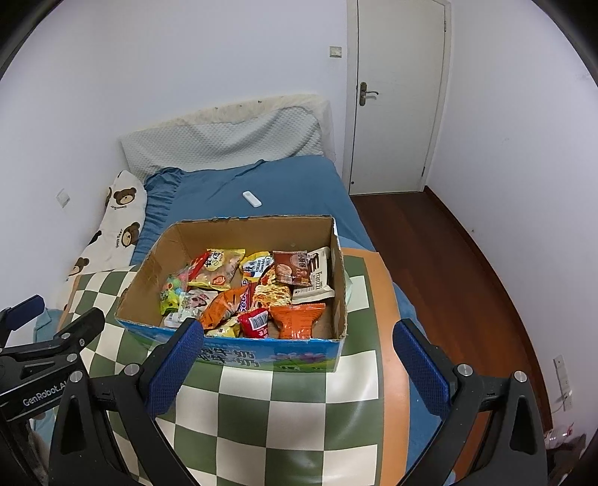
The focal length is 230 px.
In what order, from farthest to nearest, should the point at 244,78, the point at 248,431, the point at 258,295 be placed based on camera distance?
1. the point at 244,78
2. the point at 258,295
3. the point at 248,431

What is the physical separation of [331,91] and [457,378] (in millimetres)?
1784

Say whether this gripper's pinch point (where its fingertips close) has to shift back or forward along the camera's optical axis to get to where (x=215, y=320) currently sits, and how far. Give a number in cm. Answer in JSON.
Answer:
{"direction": "forward", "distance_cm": 18.7}

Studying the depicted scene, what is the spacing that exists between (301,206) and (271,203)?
165mm

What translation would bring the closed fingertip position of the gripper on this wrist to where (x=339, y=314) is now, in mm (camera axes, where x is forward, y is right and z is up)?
(168, 55, -43)

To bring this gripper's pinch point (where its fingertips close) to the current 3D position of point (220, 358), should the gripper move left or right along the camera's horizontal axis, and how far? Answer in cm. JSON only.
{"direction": "left", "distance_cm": 11.4}

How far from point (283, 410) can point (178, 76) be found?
6.001 feet

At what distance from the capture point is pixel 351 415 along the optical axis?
26.0 cm

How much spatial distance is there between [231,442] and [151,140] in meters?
1.837

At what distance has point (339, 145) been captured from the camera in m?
1.677

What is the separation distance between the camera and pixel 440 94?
52.66 inches

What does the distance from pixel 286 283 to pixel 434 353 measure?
1.083ft

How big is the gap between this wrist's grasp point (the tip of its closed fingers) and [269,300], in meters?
0.255

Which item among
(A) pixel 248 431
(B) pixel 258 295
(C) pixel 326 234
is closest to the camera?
(A) pixel 248 431

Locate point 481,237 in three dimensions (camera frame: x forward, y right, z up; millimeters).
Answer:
(1450, 1510, 141)

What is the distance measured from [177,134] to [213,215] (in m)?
0.788

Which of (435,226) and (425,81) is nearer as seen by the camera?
(425,81)

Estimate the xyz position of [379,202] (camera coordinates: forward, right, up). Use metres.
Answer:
(2.011, 0.763, 0.486)

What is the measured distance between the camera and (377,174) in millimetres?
1939

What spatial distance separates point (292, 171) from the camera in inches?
56.28

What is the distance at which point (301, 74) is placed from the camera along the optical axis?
1234 mm

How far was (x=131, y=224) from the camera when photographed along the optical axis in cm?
108.2

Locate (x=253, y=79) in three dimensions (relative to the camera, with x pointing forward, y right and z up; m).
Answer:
(1.214, -0.302, 1.185)

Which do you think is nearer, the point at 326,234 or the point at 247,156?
the point at 326,234

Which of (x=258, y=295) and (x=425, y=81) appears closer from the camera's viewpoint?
(x=258, y=295)

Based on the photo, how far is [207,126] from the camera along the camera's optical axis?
1.339 metres

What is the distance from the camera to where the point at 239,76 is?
117.6 centimetres
